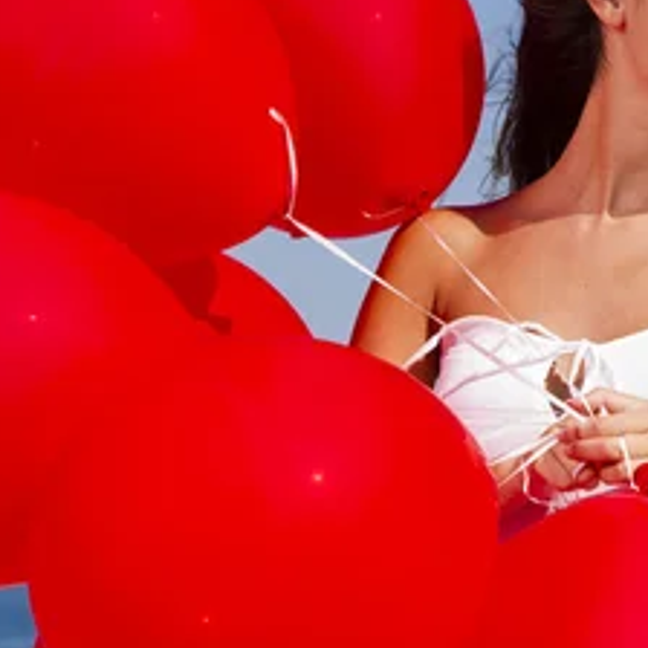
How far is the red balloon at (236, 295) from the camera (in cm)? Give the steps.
Opposite edges: (182, 262), (305, 335)
Actual span ≈ 17.0 cm
Apparent span = √((305 − 182)² + (335 − 262)²) = 143 px
Focal length ≈ 2260 px
Distance from the camera = focal length × actual span ÷ apparent span = 2260 × 17.0 ÷ 143 = 268.7 cm
